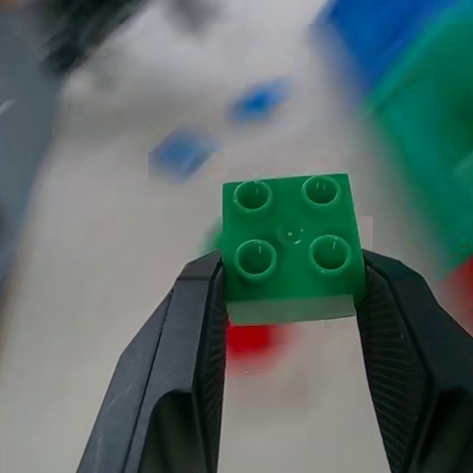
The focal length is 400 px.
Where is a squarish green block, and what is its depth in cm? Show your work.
Location: (294, 244)
Edge pixels: (284, 177), (297, 320)
Apparent span = sqrt((297 - 284)**2 + (320 - 177)**2) = 144 px
Actual span ~ 3.5 cm
Distance = focal length * actual span / apparent span = 400 * 3.5 / 144 = 9.7 cm
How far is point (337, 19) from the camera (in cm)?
29.2
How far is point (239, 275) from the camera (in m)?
0.091
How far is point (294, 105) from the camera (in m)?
0.293
